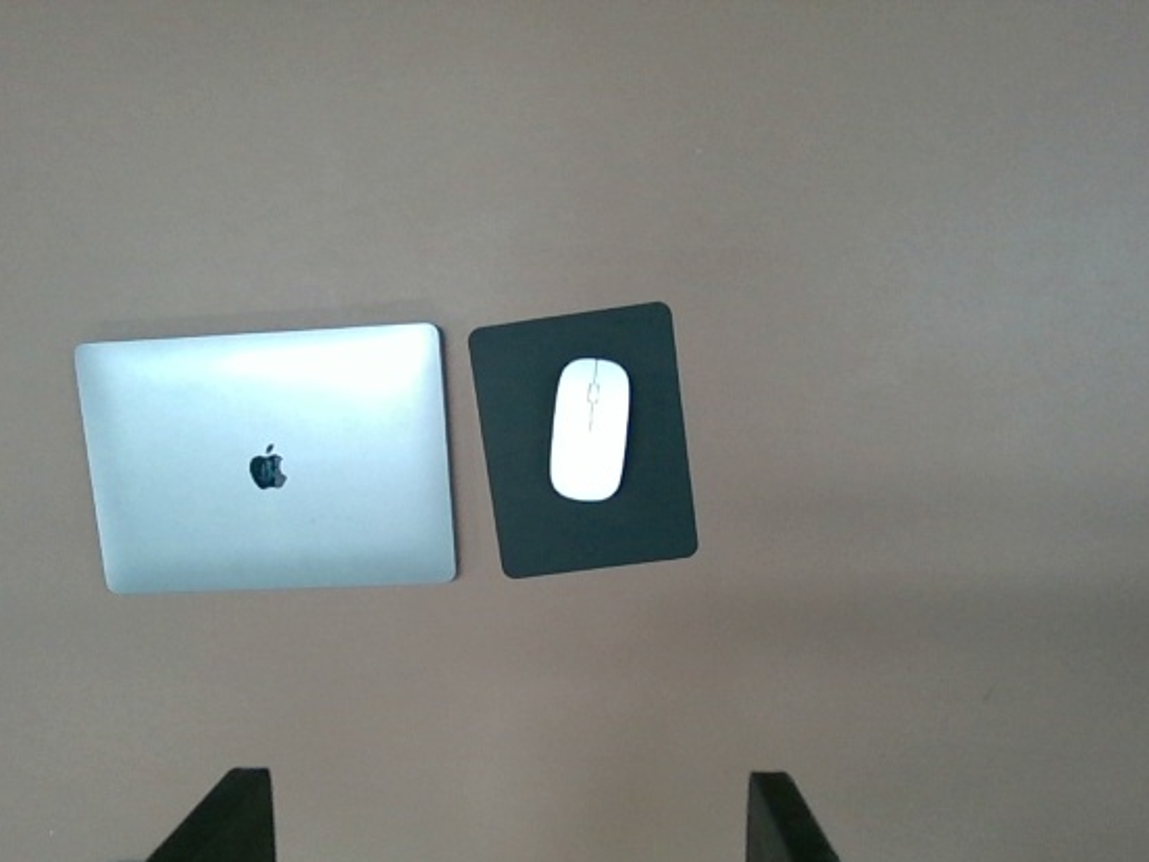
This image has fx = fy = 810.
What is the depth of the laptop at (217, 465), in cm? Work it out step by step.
True size ≈ 30.4 cm
Endpoints: (90, 473), (445, 451)
Size in pixels = √((445 - 90)² + (473 - 451)²) = 356 px
Depth = focal length × true size / size in pixels = 810 × 30.4 / 356 = 69.2 cm
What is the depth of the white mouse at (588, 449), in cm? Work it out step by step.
True size ≈ 11.4 cm
Endpoints: (584, 501), (596, 358)
Size in pixels = √((596 - 584)² + (501 - 358)²) = 144 px
Depth = focal length × true size / size in pixels = 810 × 11.4 / 144 = 64.1 cm
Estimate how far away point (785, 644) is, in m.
0.679
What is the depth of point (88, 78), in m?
0.630
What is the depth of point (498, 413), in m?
0.658
